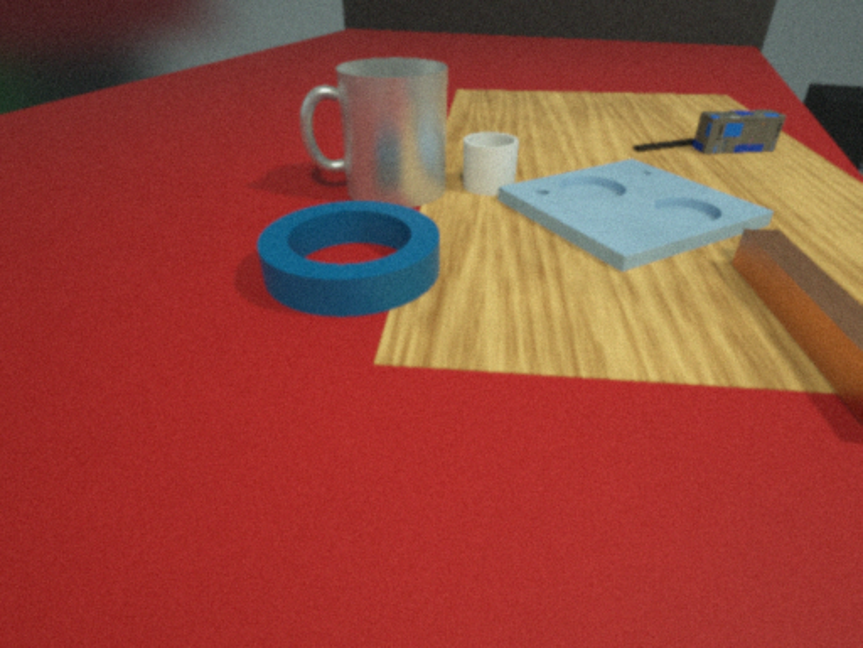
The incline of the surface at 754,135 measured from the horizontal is 90°.
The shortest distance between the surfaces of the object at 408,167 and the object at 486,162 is 15 mm.
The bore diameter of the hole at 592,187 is 52 mm.
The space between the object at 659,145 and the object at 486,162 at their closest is 163 mm.
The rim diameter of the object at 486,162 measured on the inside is 39 mm.
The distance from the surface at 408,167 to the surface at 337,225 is 83 mm.
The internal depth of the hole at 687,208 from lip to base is 8 mm.
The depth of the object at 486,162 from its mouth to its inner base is 36 mm.
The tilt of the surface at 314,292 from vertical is 0°.
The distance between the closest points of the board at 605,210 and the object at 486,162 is 8 mm.
